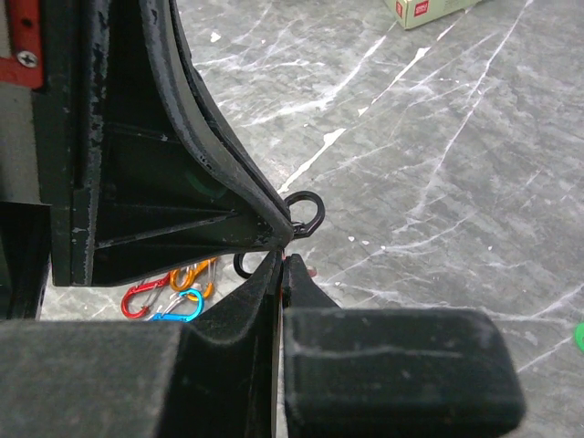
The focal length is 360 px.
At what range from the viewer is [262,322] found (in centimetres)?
7.9

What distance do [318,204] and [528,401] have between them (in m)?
0.182

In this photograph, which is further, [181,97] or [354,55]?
[354,55]

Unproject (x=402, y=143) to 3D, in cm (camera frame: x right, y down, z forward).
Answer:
(8.5, -6.0, 29.4)

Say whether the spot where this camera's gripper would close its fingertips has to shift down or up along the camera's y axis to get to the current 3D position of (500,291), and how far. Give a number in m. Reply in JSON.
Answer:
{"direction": "down", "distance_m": 0.034}

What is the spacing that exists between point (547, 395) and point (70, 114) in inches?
10.82

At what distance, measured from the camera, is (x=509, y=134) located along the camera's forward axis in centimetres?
28.5

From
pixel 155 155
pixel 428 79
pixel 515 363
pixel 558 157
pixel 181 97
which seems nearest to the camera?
pixel 181 97

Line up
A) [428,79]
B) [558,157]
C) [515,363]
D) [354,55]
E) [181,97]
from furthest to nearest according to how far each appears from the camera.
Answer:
[354,55]
[428,79]
[558,157]
[515,363]
[181,97]

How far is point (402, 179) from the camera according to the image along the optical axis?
0.282 meters

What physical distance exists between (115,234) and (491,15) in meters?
0.381

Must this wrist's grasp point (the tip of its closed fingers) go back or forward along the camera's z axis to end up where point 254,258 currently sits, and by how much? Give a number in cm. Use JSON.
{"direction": "forward", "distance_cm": 12.4}

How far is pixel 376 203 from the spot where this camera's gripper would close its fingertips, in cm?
14.4

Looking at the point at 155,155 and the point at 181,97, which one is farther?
the point at 155,155

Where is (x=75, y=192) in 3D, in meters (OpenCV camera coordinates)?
(-0.051, -0.005, 0.082)

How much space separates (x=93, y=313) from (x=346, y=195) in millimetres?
215

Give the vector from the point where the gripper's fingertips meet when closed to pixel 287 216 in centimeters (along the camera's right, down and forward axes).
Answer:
(-0.2, -1.7, 0.4)

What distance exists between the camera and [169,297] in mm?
268

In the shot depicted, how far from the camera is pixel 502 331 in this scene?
231 millimetres

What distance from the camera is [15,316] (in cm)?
8.9

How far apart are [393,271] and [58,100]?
9.16 inches

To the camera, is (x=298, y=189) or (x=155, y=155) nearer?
(x=155, y=155)

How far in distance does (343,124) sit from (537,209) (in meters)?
0.162

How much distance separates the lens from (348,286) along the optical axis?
0.255m

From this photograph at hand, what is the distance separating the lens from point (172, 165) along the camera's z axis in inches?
4.10

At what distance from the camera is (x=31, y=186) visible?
0.225 feet

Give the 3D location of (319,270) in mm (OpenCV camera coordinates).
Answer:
(15, 39, 262)
